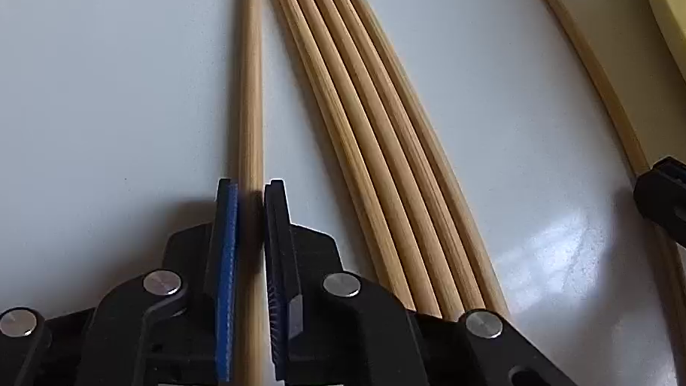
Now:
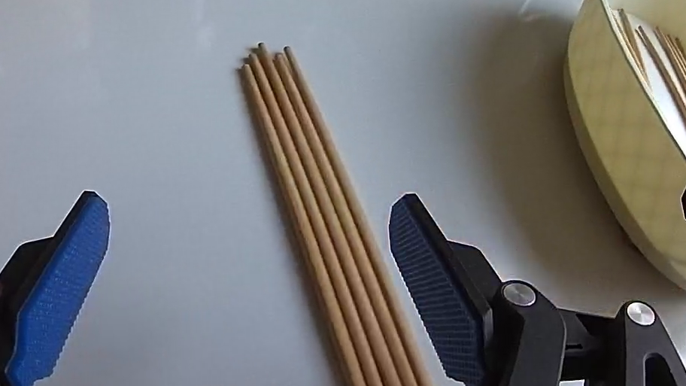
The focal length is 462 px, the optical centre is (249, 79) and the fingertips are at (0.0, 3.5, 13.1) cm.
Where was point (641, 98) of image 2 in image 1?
out of view
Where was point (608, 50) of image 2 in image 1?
out of view
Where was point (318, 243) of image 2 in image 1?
[351, 122]
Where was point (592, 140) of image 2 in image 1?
out of view
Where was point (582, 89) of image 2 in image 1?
out of view
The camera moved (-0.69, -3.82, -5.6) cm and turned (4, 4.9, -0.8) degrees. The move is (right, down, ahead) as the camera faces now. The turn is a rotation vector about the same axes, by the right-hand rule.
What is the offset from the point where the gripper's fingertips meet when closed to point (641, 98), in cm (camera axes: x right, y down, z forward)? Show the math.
Match in image 1: out of view, so can't triangulate
Depth: about 17.2 cm
Right of the camera: about 19.9 cm
Down from the camera: about 1.0 cm
Offset = (right, down, depth) - fingertips = (19.9, 1.0, 17.2) - (0.0, 3.5, 13.1) = (19.9, -2.5, 4.1) cm
Between the fingers? no
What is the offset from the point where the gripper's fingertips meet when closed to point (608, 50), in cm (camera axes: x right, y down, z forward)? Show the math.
Match in image 1: out of view, so can't triangulate
Depth: about 20.2 cm
Right of the camera: about 20.1 cm
Down from the camera: about -1.6 cm
Offset = (right, down, depth) - fingertips = (20.1, -1.6, 20.2) - (0.0, 3.5, 13.1) = (20.1, -5.1, 7.1) cm
Between the fingers? no
